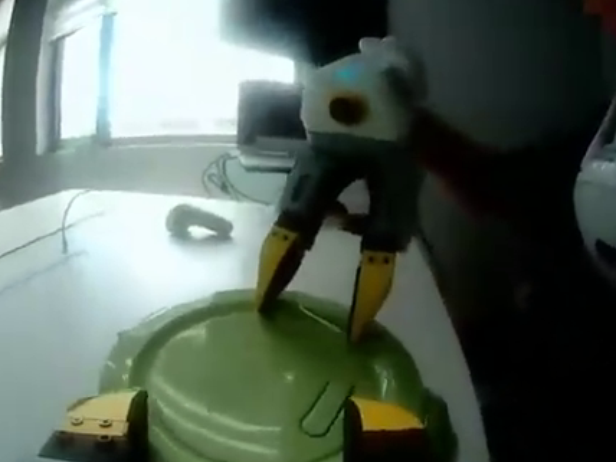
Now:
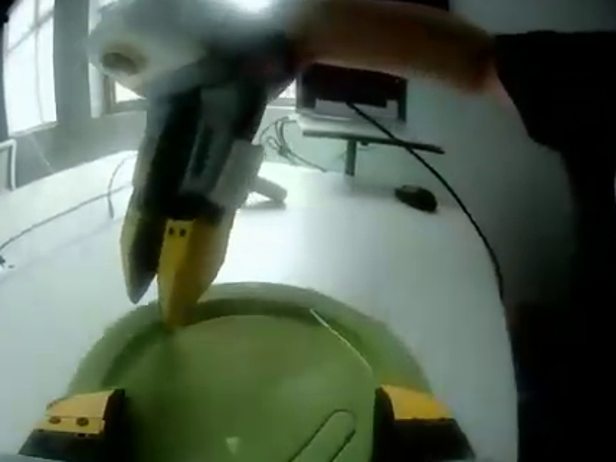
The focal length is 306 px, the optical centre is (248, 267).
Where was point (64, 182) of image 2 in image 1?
[14, 218]
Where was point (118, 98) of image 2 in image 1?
[62, 136]
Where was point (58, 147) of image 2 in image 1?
[3, 183]
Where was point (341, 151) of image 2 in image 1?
[283, 185]
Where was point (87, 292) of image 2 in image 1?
[51, 324]
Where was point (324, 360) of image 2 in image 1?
[296, 357]
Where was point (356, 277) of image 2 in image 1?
hidden
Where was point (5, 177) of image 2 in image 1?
out of view
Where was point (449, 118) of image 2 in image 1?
hidden
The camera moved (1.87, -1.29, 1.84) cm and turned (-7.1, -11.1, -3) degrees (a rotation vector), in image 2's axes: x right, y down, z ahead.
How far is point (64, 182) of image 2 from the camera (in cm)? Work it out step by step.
Match in image 1: (14, 218)
Lens distortion: too large to triangulate
Depth by eye ~ 75.5 cm
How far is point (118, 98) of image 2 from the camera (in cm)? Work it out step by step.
Match in image 1: (62, 136)
Lens distortion: too large to triangulate
Depth by eye ~ 173.7 cm
